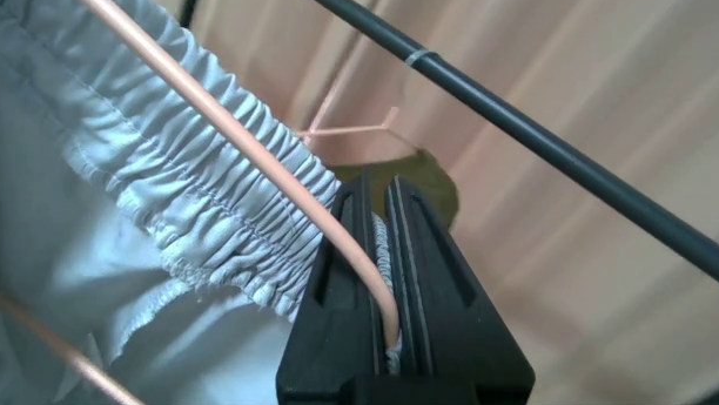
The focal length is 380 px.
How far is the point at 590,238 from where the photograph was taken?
0.499 m

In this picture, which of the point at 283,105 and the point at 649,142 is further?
the point at 283,105

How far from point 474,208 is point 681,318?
0.935 feet

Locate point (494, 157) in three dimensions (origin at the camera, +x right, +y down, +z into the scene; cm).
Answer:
(18.3, -6.1, 52.4)

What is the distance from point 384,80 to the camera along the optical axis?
1.835ft

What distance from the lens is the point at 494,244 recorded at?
1.857 feet

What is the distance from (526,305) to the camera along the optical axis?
57.3cm

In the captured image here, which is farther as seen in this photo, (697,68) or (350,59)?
(350,59)

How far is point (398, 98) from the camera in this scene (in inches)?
21.96

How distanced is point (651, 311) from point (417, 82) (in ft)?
1.404

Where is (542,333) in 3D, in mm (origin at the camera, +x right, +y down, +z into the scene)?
(274, 197, 576)

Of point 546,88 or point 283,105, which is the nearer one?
point 546,88

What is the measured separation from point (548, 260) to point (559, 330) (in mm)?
115

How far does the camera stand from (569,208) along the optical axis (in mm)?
499

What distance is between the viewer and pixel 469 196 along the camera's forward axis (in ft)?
1.832

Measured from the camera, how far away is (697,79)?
39.0 centimetres

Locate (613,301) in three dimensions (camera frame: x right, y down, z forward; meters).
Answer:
(0.338, 0.131, 0.511)

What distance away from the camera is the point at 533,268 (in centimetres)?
54.8

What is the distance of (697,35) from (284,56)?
517mm

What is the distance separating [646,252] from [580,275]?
8.0 cm

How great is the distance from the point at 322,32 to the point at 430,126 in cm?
21.7
